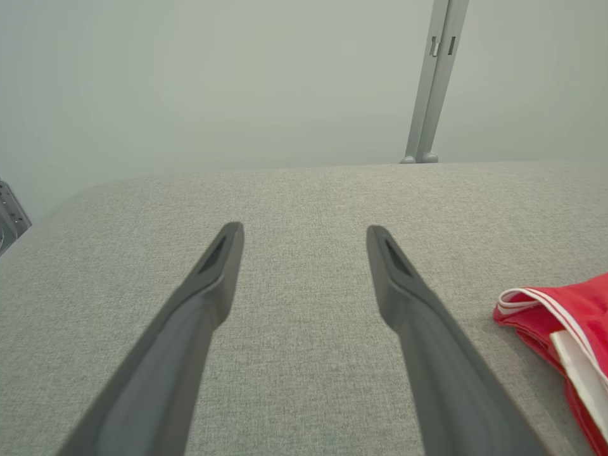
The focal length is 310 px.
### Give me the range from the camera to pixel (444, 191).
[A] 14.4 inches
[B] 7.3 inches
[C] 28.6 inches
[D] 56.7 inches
A

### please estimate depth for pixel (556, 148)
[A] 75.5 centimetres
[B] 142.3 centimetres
A

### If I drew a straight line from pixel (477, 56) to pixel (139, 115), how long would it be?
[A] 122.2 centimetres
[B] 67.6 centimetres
B

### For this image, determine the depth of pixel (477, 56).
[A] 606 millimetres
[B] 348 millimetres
A

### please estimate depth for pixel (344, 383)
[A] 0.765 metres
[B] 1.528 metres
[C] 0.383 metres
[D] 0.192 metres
D

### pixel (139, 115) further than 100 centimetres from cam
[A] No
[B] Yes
A

